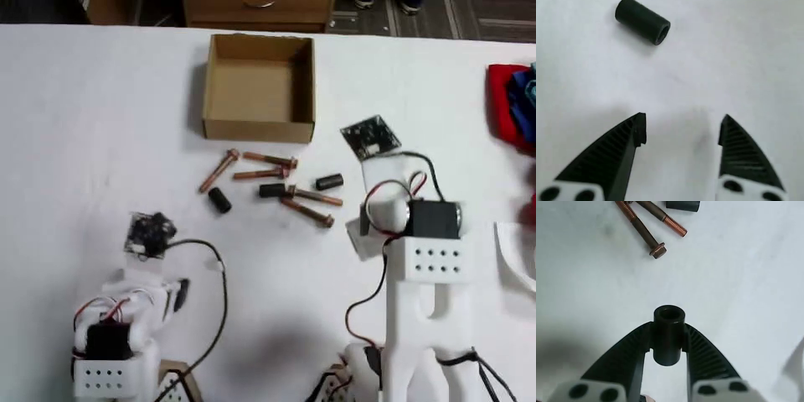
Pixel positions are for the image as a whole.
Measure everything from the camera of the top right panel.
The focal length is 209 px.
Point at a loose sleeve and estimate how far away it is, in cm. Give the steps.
Pixel: (643, 20)
Edge pixels: (618, 5), (665, 35)
Size in pixels = sqrt((665 - 618)^2 + (35 - 5)^2) = 56 px
Physical size ≈ 3.7 cm
Distance = focal length * physical size / size in pixels = 209 * 3.7 / 56 = 13.8 cm
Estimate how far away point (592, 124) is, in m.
0.146
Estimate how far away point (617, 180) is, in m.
0.084
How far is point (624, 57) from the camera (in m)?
0.148
